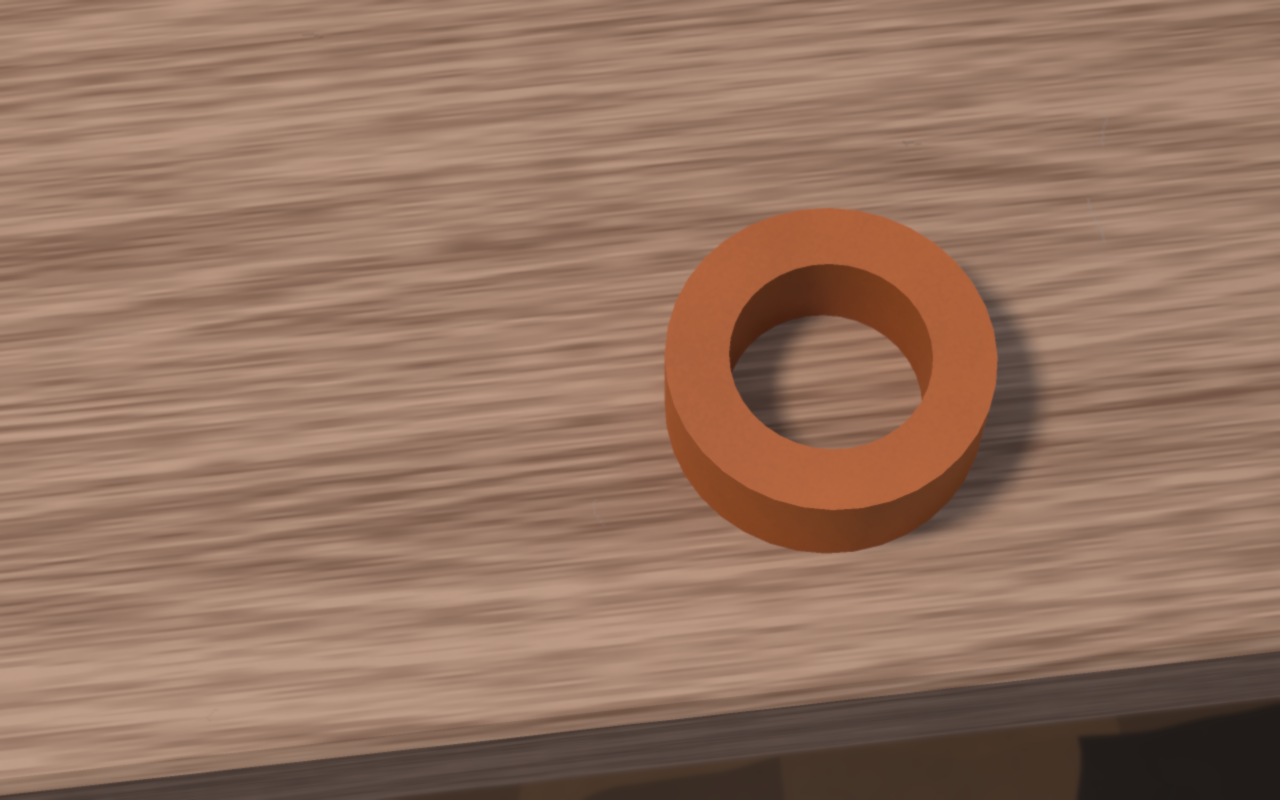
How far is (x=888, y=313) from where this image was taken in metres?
0.440

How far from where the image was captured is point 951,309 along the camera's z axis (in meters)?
0.429

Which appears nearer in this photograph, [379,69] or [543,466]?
[543,466]

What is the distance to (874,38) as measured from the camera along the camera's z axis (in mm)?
471

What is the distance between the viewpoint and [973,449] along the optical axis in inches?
16.76

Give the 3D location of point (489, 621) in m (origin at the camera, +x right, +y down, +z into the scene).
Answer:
(-0.024, 0.035, 0.428)

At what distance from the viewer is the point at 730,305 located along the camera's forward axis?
1.408ft

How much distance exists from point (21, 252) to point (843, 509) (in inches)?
5.77

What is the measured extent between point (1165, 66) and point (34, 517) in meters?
0.205

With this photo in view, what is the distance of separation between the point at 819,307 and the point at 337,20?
10.0cm

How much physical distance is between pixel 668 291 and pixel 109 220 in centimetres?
9.5

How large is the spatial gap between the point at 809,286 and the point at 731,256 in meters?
0.015

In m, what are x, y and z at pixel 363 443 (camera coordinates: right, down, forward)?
(-0.045, 0.007, 0.441)

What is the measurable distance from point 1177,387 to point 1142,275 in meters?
0.021

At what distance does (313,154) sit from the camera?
1.516 feet

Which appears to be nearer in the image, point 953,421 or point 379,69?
point 953,421

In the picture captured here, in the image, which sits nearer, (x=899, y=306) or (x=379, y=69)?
(x=899, y=306)

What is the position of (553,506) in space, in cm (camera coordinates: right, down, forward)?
(-1.4, 1.7, 43.6)

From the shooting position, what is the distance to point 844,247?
0.433 metres

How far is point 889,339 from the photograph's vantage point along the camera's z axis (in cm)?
44.7

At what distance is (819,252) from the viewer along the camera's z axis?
433 mm
